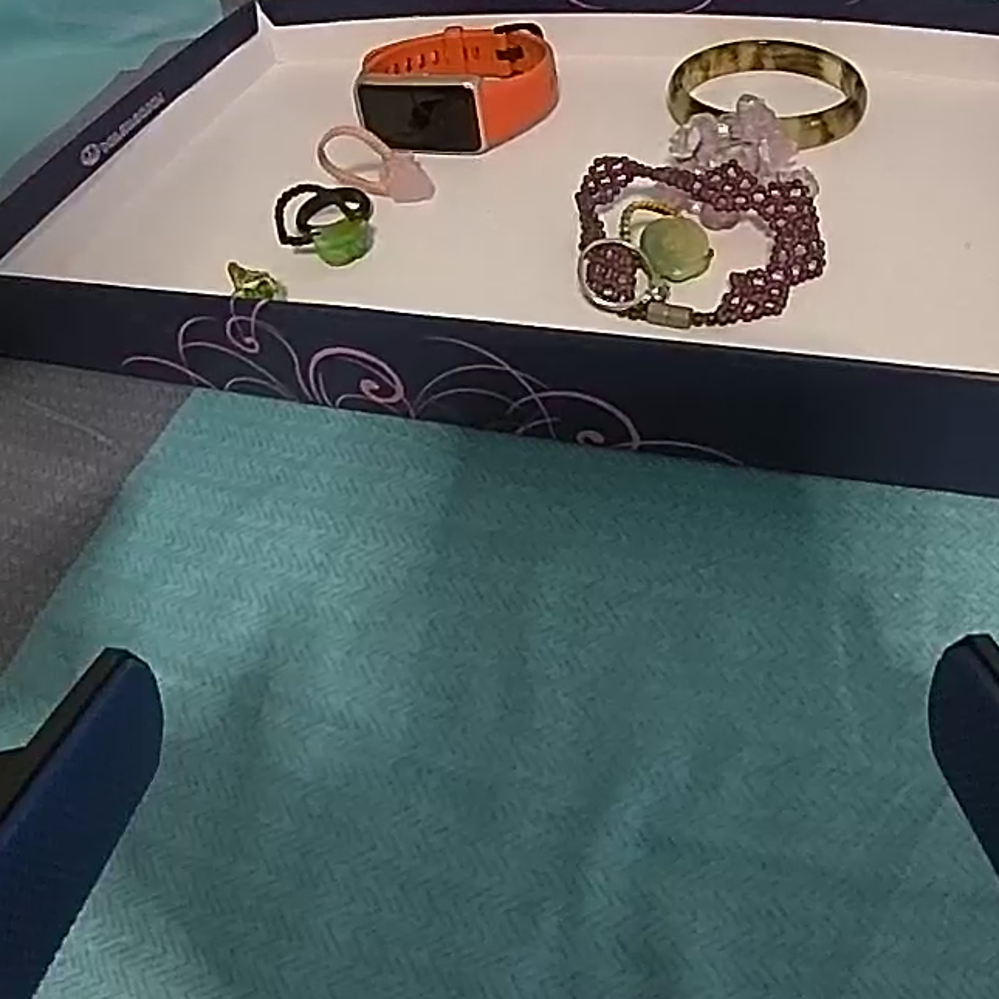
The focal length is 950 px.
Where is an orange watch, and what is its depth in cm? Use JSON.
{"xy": [460, 85], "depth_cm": 26.7}
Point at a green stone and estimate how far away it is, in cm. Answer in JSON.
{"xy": [676, 247], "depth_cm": 22.1}
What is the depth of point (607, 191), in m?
0.240
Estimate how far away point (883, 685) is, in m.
0.144
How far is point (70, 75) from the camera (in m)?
0.426
